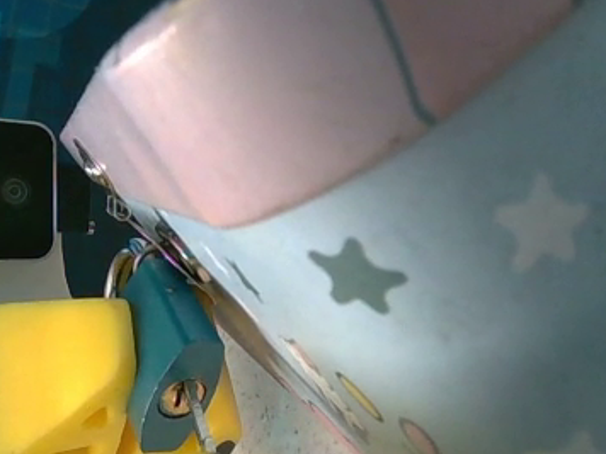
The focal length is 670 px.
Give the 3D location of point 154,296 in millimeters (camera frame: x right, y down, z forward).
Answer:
(-26, 12, 114)

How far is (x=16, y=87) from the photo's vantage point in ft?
2.187

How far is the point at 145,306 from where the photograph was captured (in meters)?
0.115

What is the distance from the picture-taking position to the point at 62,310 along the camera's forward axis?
116mm

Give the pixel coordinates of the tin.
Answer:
(496, 340)

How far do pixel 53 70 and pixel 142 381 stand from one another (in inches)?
25.18

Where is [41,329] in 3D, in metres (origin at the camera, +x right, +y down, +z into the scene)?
(-0.047, 0.018, 0.114)

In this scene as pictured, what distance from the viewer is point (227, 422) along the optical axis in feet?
0.437

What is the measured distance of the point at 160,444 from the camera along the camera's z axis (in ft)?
0.403

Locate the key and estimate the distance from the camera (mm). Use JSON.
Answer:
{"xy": [201, 424], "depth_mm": 124}

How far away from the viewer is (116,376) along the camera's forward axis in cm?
11.2

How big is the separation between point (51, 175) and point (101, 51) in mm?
544

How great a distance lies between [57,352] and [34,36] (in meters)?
0.638

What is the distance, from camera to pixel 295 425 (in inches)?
13.16

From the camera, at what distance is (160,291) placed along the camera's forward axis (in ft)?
0.372
